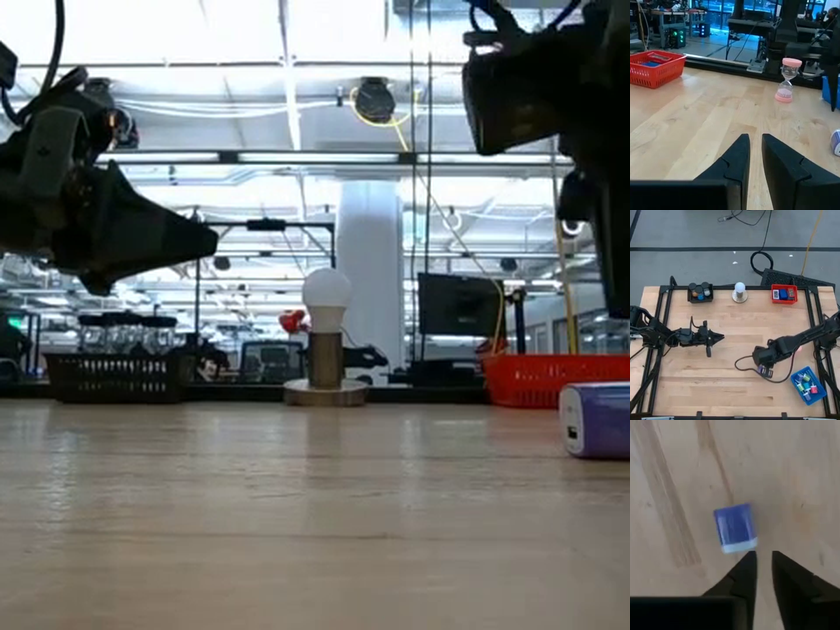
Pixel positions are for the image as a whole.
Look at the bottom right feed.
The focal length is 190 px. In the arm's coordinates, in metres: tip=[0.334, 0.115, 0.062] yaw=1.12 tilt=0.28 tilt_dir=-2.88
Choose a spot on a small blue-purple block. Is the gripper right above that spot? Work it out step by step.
Small blue-purple block: pixel (735, 528)
Spot straight below the gripper: (769, 537)
Gap right in the picture ~ -0.022 m
Gap up in the picture ~ 0.011 m
Picture right, in the arm's axes = (cos(yaw), sin(yaw)) = (cos(1.12), sin(1.12)) = (0.436, 0.900)
Picture up, in the arm's axes = (-sin(yaw), cos(yaw)) = (-0.900, 0.436)
Move = gap right * picture right + gap up * picture up = -0.022 * (0.436, 0.900) + 0.011 * (-0.900, 0.436) = (-0.019, -0.015) m
Goal = tip + move = (0.334, 0.115) + (-0.019, -0.015) = (0.315, 0.100) m
Distance to move = sqrt((-0.019)**2 + (-0.015)**2) = 0.024 m
Lined up (within 0.02 m)? 0.024 >= 0.02, so no
